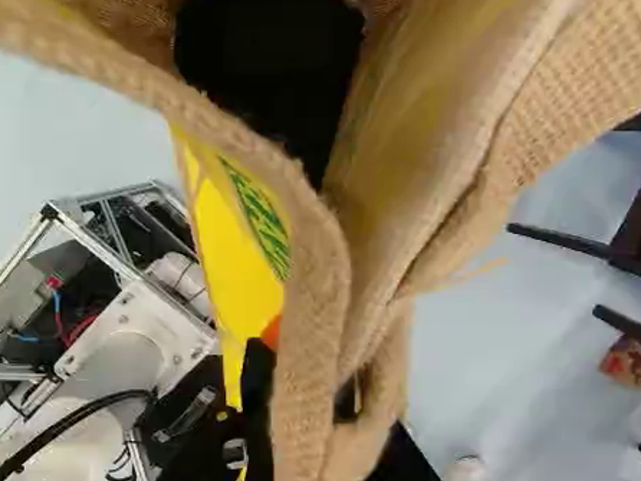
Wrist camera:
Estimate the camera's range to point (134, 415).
465 millimetres
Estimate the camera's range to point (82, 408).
393 millimetres
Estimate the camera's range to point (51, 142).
1035 millimetres
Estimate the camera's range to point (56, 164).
1048 millimetres
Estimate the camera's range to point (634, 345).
1346 millimetres
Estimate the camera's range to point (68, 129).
1034 millimetres
